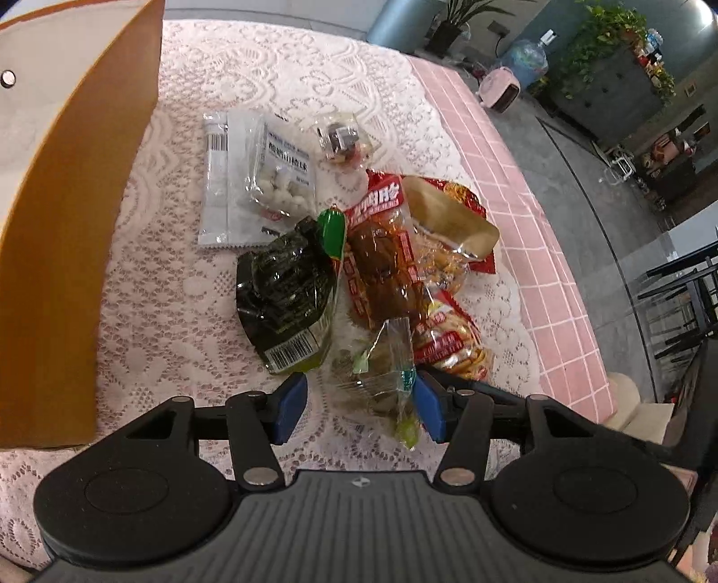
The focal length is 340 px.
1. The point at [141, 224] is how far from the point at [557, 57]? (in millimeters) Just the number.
2788
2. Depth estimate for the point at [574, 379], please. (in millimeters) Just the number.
317
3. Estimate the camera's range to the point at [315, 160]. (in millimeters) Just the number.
259
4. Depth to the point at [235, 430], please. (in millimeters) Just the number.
78
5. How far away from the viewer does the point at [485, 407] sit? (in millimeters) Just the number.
92
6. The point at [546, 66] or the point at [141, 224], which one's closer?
point at [141, 224]
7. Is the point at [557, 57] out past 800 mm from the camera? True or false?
True.
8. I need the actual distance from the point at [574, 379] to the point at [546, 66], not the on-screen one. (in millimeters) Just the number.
2272
